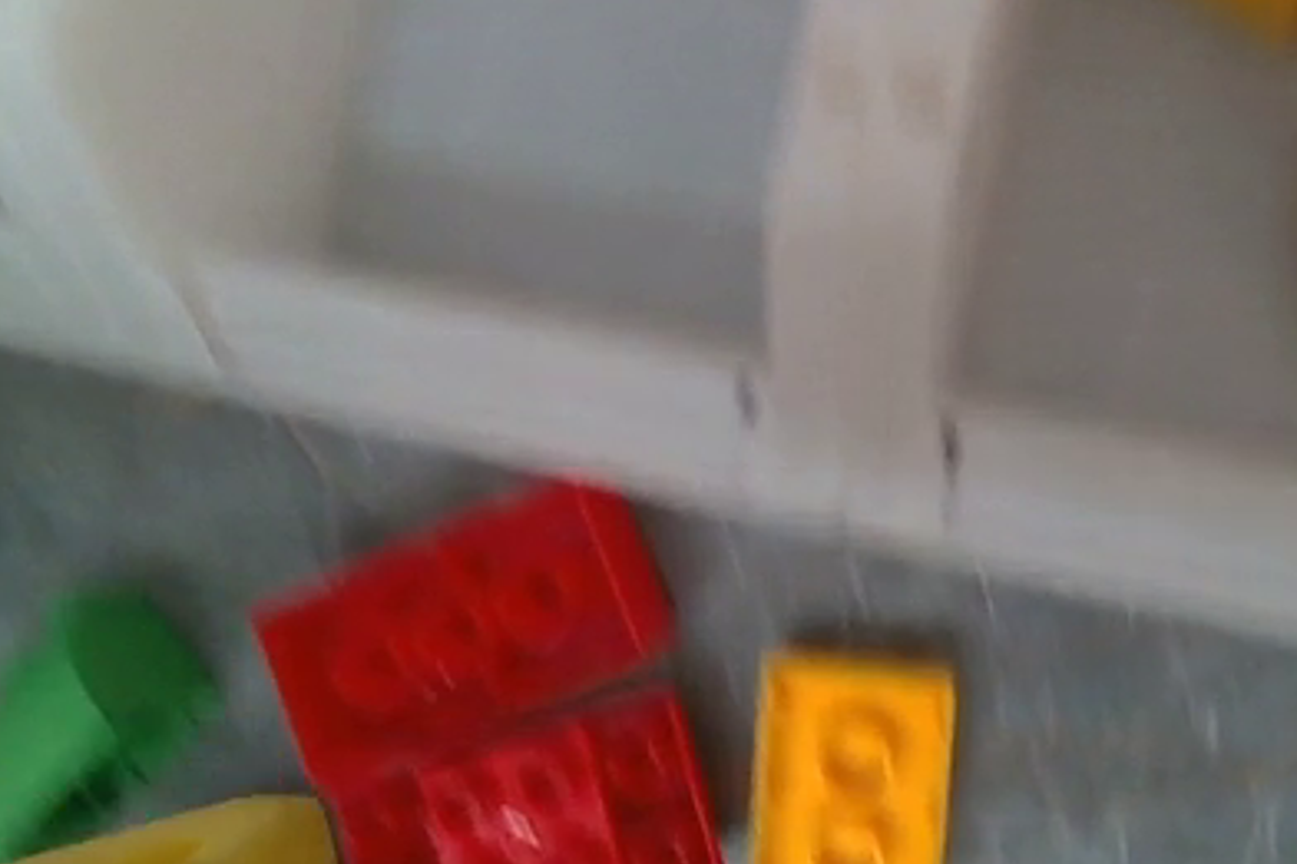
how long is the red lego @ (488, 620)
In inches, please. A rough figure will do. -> Approx. 3 inches
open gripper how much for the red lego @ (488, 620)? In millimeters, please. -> Approx. 35 millimeters
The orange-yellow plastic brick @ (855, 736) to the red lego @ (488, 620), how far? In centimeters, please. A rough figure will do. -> Approx. 6 centimeters
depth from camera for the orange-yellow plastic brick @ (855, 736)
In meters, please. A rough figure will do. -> Approx. 0.21 meters
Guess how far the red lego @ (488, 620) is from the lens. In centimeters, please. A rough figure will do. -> Approx. 22 centimeters
